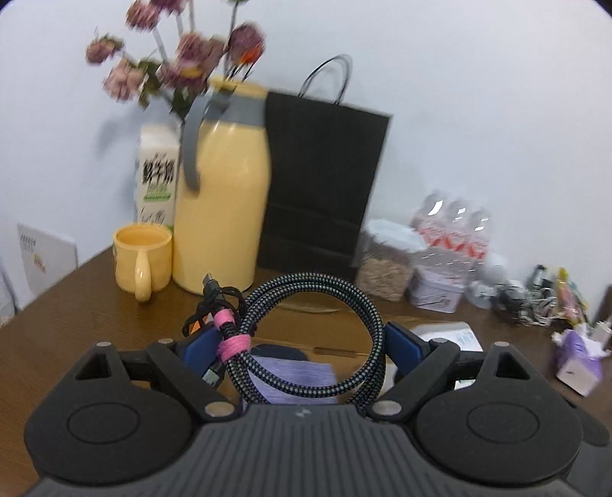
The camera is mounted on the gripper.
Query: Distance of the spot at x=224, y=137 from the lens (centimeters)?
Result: The depth is 34.1cm.
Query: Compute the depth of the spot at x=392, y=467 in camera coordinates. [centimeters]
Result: Estimated at 4.1cm.
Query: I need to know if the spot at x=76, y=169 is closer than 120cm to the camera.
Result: yep
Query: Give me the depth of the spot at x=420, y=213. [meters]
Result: Depth: 0.584m.
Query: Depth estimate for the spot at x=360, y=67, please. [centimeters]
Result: It's about 48.8cm away.
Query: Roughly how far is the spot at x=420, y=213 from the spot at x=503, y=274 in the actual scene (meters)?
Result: Around 0.259m.
